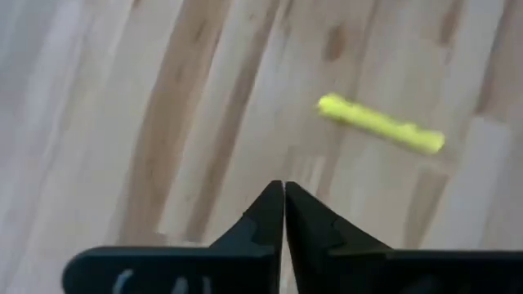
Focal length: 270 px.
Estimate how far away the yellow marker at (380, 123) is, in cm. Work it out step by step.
Real span ≈ 12.4 cm
Edges: (319, 101), (442, 146)
Apparent span = √((442 - 319)² + (146 - 101)²) = 131 px
Distance from the camera = focal length · real span / apparent span = 270 · 12.4 / 131 = 25.6 cm
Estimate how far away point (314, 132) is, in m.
0.257
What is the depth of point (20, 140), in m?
0.238
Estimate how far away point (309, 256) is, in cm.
7.2
